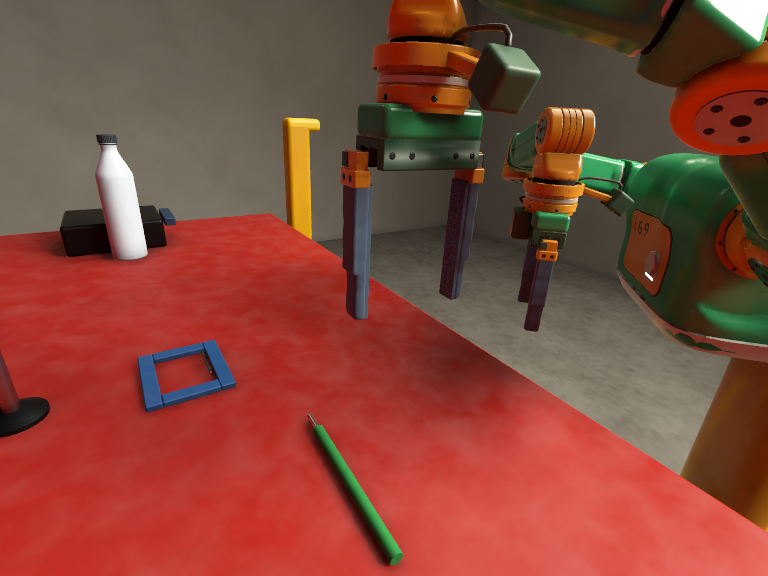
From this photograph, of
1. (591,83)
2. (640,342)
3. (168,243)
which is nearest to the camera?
(168,243)

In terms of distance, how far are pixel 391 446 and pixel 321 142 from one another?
3.317 meters

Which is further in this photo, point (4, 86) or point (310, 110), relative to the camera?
point (310, 110)

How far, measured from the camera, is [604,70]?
2.908m

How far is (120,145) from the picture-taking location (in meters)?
2.676

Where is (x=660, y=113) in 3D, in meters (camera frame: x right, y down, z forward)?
(1.806, -1.140, 2.665)

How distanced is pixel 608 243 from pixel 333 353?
3106 millimetres

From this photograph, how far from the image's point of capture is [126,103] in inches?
102.99

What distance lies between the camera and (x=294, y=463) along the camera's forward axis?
0.406 metres

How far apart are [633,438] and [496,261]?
2.027m

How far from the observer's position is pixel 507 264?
131.94 inches

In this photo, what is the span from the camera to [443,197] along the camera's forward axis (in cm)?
433.3

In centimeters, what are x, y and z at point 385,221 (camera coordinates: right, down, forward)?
(1.5, -65.8, 403.6)

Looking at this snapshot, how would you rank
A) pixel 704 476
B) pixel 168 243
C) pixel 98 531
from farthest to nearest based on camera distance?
pixel 168 243
pixel 704 476
pixel 98 531

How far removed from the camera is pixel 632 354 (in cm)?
211.5

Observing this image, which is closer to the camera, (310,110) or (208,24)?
(208,24)

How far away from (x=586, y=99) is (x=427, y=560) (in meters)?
3.503

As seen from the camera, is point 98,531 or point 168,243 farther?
point 168,243

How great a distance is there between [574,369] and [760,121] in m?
1.932

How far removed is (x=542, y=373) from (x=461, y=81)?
1.881 meters

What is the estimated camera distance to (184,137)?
285.6 centimetres

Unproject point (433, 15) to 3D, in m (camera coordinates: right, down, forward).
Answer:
(0.029, -0.157, 0.235)

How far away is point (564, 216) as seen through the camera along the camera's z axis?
47.7cm
